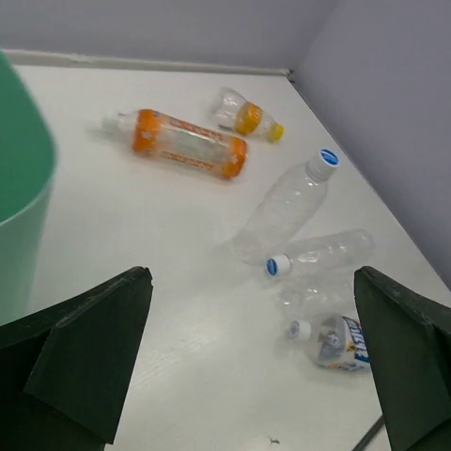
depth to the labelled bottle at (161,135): 52.3 cm.
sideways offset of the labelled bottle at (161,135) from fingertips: 14.3 cm to the left.
